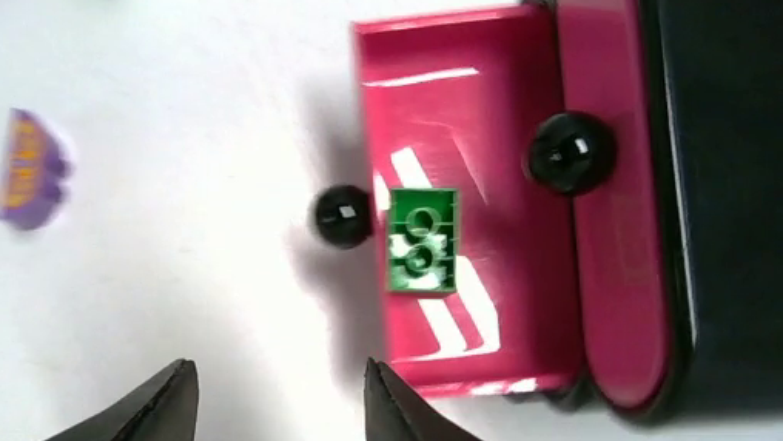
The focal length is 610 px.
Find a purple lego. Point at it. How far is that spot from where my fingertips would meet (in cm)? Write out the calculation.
Where the fingertips would meet: at (279, 375), depth ≈ 14.9 cm
Purple lego: at (36, 167), depth ≈ 33.1 cm
Forward = object depth − fingertip depth = 33.1 − 14.9 = 18.2 cm
Right of the fingertips ≈ -14.2 cm
Down from the fingertips ≈ -9.4 cm
Total distance = √(forward² + right² + down²) = √(18.2² + (-14.2)² + (-9.4)²) = 24.9 cm
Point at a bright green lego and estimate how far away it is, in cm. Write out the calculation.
Pixel: (423, 222)
Edges: (421, 292), (424, 190)
Apparent size = √((424 − 421)² + (292 − 190)²) = 102 px
Physical size ≈ 4.7 cm
Depth = focal length × physical size ÷ apparent size = 610 × 4.7 ÷ 102 = 28.1 cm
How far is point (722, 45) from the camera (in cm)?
18.4
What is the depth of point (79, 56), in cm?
36.9
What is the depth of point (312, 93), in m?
0.371
